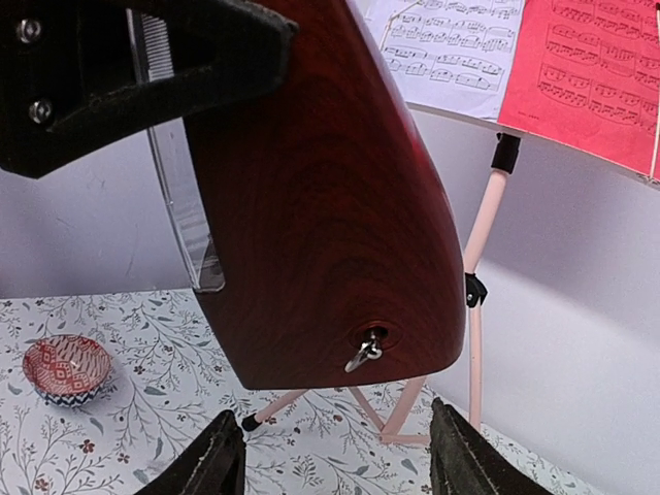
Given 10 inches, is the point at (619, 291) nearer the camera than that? no
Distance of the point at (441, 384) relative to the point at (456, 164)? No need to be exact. Estimated: 17 inches.
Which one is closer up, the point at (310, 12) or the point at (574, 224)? The point at (310, 12).
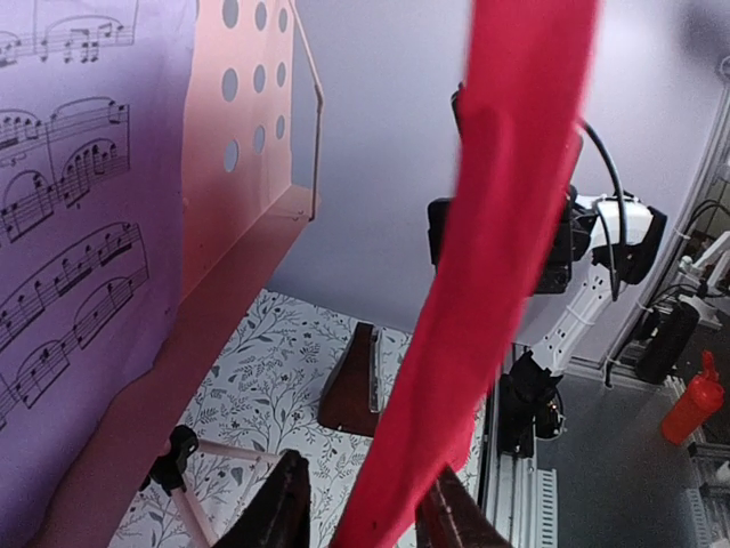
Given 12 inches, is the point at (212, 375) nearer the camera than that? no
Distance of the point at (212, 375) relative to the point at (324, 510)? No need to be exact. Estimated: 13 inches.
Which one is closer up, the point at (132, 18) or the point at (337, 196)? The point at (132, 18).
